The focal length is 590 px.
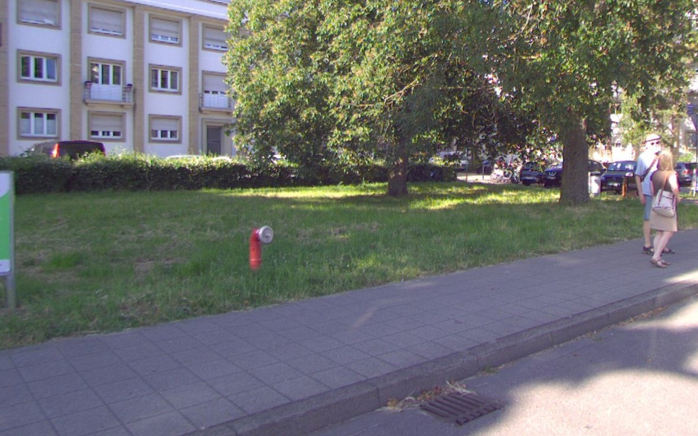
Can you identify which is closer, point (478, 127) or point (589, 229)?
point (589, 229)

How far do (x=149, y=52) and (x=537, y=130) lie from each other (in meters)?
26.8

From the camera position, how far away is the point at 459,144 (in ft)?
87.9

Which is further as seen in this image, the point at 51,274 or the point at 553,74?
the point at 553,74

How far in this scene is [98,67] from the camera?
36.0 meters

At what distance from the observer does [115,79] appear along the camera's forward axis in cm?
3708

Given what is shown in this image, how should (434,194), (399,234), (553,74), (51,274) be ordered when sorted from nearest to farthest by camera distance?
(51,274) → (399,234) → (553,74) → (434,194)

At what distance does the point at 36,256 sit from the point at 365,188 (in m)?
16.7

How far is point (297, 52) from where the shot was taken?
1827 centimetres

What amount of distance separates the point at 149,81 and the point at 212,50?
5.08 meters

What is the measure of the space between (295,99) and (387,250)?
9.30 m

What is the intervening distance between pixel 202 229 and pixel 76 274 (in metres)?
3.37

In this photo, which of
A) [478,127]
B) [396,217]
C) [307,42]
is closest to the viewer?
[396,217]

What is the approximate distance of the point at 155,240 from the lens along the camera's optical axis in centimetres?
935

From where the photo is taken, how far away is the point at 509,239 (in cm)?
893

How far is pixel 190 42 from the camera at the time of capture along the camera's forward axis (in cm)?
3902

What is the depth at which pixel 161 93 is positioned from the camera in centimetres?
3844

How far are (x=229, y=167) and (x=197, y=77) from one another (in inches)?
716

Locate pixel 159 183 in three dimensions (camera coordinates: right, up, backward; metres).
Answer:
(-6.84, 1.23, -21.78)

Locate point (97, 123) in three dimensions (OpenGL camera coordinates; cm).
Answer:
(-1520, 558, -3624)

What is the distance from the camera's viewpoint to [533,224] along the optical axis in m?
10.6

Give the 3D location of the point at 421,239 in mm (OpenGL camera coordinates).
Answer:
(1119, -314, -9081)

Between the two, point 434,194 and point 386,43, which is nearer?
point 386,43
